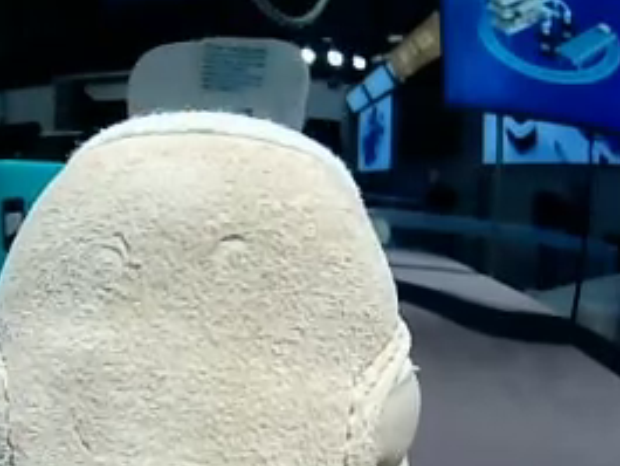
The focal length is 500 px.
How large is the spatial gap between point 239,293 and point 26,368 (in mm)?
39

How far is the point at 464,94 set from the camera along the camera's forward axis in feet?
5.07

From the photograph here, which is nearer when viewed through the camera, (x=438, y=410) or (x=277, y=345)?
(x=277, y=345)

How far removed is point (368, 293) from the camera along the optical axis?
8.6cm

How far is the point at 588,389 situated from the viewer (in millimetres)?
311

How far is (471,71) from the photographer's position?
154.0 cm

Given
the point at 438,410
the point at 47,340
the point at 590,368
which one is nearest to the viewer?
the point at 47,340

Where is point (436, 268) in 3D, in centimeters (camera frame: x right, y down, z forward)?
(21.2, 5.2, 81.3)

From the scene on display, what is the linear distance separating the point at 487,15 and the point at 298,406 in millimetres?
1763

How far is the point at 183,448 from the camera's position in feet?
0.23

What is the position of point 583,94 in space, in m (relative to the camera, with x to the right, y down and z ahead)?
(0.919, -0.497, 1.431)

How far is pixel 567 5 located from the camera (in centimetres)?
141.8

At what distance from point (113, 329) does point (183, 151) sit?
33 mm

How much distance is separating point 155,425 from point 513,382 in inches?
11.98

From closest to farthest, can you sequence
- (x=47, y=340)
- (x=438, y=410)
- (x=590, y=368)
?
(x=47, y=340) → (x=438, y=410) → (x=590, y=368)

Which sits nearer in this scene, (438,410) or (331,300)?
(331,300)

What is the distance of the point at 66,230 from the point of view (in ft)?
0.26

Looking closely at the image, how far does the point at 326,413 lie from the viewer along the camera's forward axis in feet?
0.25

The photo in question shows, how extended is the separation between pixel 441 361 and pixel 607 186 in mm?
2872

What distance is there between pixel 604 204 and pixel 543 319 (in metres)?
2.56

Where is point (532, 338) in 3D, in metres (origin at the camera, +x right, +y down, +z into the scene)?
(0.215, 0.088, 0.433)

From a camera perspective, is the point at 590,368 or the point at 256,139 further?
the point at 590,368

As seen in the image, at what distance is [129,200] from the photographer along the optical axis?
80mm
